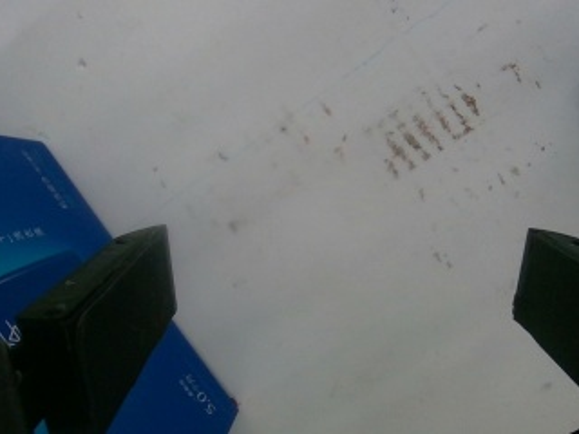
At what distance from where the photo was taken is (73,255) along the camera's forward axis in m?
0.243

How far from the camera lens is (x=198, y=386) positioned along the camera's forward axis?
26.9cm

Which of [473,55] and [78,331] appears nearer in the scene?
[78,331]

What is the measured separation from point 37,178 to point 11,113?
7.0cm

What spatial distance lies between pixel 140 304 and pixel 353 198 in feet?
0.670

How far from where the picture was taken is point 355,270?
0.275 metres

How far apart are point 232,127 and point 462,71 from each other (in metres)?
0.158

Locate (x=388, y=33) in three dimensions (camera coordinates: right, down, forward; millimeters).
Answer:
(65, -121, 255)

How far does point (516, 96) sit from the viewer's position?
251 mm

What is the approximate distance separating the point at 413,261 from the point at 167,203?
17.9 cm

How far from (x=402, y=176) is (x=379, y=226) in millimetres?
38

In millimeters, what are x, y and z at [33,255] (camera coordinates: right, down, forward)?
(-138, 21, 215)

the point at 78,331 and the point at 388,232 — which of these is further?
the point at 388,232

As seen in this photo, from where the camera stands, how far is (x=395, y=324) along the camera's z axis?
277 millimetres

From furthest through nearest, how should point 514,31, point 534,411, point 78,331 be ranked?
1. point 534,411
2. point 514,31
3. point 78,331

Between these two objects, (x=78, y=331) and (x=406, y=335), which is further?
(x=406, y=335)

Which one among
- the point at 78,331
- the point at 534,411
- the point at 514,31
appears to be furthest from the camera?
the point at 534,411

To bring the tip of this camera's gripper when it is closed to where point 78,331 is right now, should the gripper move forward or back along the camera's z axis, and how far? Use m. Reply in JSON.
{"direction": "back", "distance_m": 0.051}

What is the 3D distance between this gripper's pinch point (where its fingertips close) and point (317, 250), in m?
0.164

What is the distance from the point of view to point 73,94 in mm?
284

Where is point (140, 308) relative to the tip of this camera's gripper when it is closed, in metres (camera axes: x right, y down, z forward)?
(-0.045, 0.011, -0.031)

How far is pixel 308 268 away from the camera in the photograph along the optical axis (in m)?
0.279

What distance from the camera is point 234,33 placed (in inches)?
10.49

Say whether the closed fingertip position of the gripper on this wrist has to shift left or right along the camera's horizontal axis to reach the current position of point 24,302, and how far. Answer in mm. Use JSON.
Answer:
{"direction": "left", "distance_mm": 142}

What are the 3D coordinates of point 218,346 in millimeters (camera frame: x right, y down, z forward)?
(-53, 96, 293)

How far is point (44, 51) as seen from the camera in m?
0.283

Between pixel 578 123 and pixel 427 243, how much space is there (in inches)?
4.88
